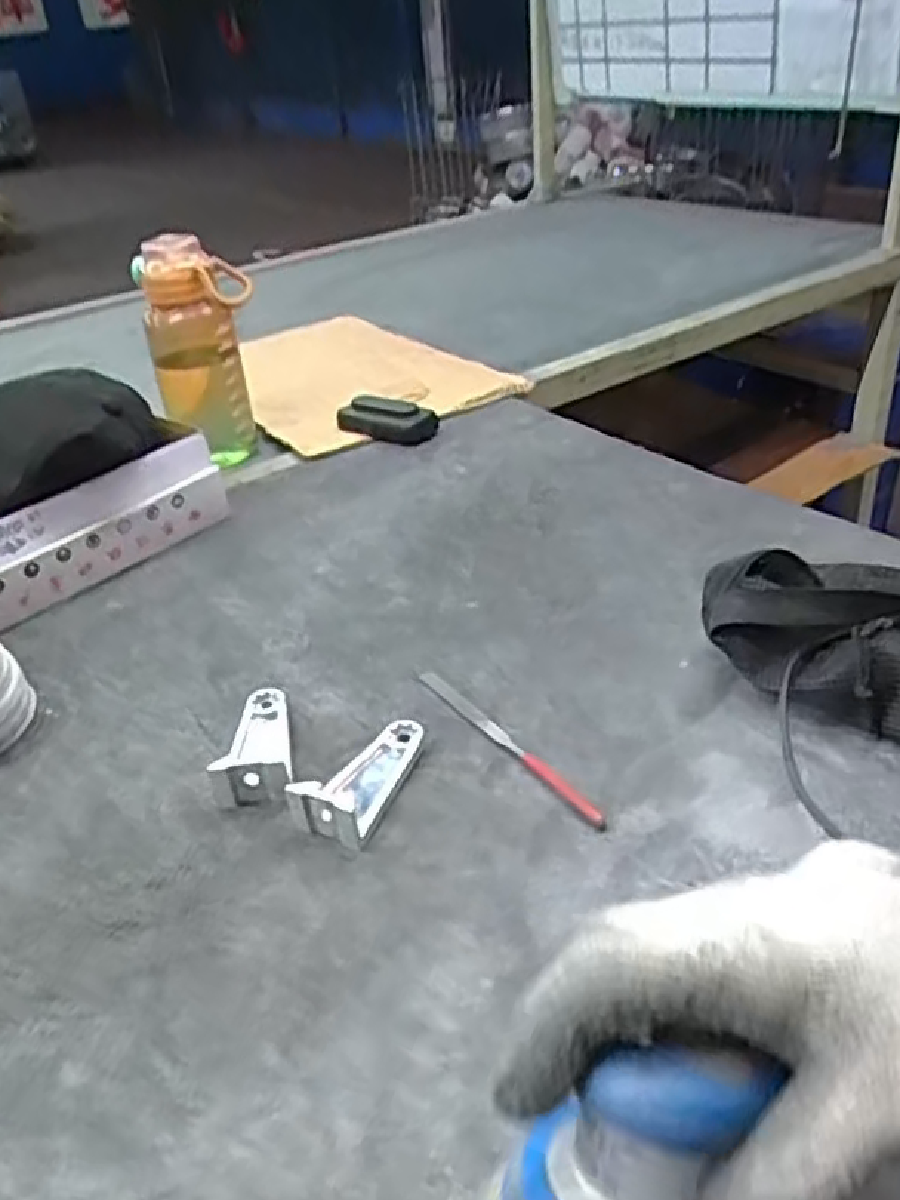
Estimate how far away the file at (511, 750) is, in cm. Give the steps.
Endpoints: (422, 673), (606, 827)
True span ~ 14.5 cm
Span in the image = sqrt((606 - 422)**2 + (827 - 673)**2) = 240 px
Focal length ~ 930 px
Depth = focal length * true span / span in the image = 930 * 14.5 / 240 = 56.2 cm
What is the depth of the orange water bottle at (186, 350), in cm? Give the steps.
Endpoints: (177, 233), (232, 467)
True span ~ 24.4 cm
Span in the image = sqrt((232 - 177)**2 + (467 - 233)**2) = 240 px
Depth = focal length * true span / span in the image = 930 * 24.4 / 240 = 94.5 cm
